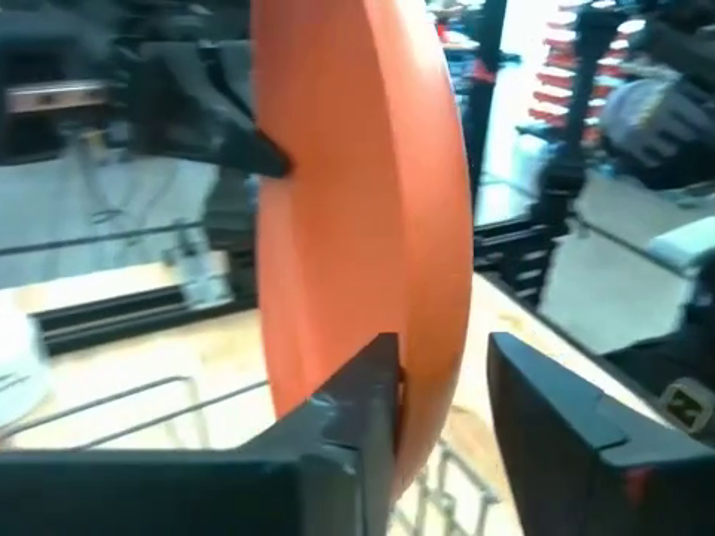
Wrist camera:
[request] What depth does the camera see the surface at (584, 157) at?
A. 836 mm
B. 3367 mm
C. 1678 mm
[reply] A
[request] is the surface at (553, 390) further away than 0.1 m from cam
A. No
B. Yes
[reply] A
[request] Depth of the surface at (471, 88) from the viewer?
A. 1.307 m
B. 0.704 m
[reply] B
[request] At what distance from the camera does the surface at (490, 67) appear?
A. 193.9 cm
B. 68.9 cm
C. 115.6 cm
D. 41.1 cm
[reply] B
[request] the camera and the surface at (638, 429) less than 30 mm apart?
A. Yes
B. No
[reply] B
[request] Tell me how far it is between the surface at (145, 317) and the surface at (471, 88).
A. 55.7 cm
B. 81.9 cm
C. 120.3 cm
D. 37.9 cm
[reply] A
